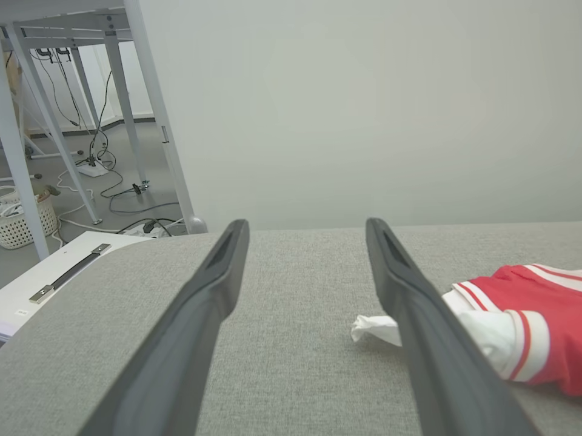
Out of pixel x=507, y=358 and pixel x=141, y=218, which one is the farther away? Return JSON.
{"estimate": "pixel x=141, y=218"}

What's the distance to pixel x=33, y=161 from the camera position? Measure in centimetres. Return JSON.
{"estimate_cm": 203.2}

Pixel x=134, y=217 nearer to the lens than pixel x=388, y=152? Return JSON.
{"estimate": false}

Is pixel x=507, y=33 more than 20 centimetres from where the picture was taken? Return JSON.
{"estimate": true}

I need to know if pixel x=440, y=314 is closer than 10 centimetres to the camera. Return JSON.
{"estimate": true}

